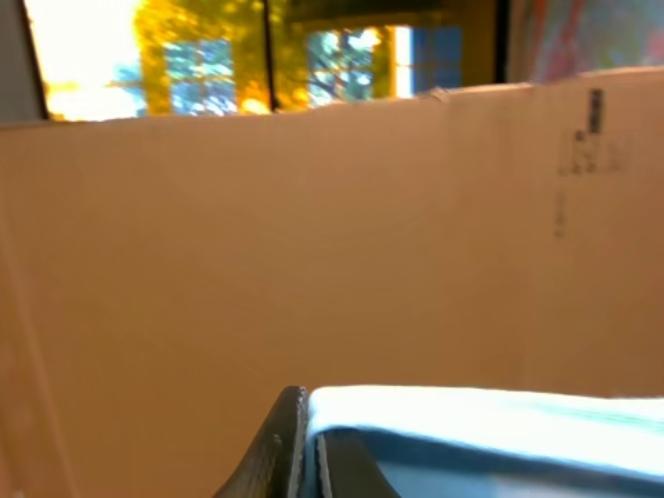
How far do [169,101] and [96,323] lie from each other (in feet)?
8.684

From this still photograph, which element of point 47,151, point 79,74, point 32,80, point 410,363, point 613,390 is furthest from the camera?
point 79,74

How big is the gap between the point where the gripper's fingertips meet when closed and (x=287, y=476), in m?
0.031

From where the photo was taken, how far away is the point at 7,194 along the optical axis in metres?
0.620

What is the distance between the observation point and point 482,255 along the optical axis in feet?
2.386

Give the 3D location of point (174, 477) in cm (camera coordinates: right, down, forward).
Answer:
(-28.5, 41.6, 79.7)

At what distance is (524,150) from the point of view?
68.7 cm

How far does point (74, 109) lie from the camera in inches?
114.83

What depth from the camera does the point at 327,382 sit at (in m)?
0.764

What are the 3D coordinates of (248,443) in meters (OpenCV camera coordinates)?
(-0.149, 0.345, 0.787)

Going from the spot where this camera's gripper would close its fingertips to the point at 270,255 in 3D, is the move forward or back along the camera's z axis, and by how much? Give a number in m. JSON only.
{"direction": "forward", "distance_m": 0.590}

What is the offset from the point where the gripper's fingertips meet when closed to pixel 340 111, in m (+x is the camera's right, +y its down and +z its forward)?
(0.018, -0.229, 0.543)

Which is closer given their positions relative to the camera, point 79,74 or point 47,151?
point 47,151

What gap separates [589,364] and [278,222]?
603 millimetres

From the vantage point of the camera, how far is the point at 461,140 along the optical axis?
2.202 feet

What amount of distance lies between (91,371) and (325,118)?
552mm

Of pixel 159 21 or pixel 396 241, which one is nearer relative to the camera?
pixel 396 241

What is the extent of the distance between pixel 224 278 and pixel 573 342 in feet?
1.977

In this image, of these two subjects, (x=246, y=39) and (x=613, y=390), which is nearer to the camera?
(x=613, y=390)

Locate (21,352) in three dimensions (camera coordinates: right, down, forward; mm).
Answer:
(-501, 167, 695)

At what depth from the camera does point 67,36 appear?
2.782m

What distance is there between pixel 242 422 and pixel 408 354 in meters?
0.310

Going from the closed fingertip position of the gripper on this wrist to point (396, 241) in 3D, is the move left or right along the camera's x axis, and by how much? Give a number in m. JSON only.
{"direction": "right", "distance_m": 0.104}

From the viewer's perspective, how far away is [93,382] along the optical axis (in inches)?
28.47

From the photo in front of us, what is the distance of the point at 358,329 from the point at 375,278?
0.302 ft

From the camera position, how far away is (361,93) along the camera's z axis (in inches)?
122.70

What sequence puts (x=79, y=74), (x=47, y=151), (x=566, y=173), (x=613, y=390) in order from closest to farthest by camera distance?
1. (x=47, y=151)
2. (x=566, y=173)
3. (x=613, y=390)
4. (x=79, y=74)
